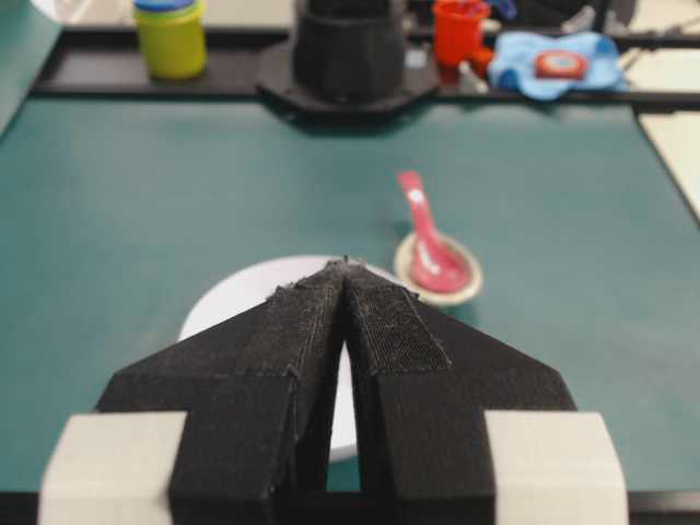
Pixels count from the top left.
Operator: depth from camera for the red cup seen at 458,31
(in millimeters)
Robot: 903
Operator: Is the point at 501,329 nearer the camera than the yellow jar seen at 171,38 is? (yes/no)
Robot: Yes.
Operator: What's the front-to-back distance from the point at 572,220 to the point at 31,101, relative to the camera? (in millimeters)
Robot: 181
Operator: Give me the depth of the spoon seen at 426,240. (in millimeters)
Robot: 573
